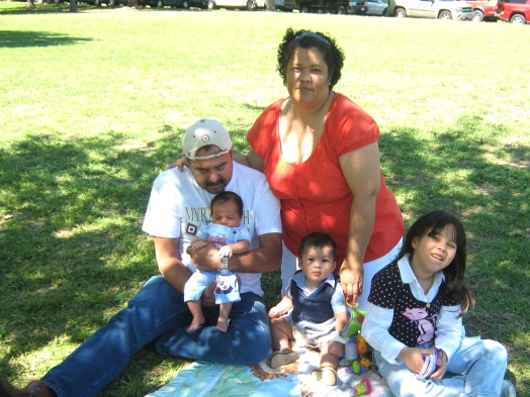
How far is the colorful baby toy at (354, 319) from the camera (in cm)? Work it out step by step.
Edge pixels: (357, 307), (346, 338)
Real size ~ 19.8 cm
Apparent size = sqrt((357 - 346)**2 + (338 - 307)**2) = 33 px
Focal length ~ 580 px
Distance from the camera = focal length * real size / apparent size = 580 * 19.8 / 33 = 348.0 cm
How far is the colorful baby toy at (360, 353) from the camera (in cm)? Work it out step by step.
Edge pixels: (351, 337), (365, 371)
Real size ~ 22.1 cm
Apparent size = sqrt((365 - 351)**2 + (371 - 337)**2) = 37 px
Distance from the camera = focal length * real size / apparent size = 580 * 22.1 / 37 = 346.4 cm
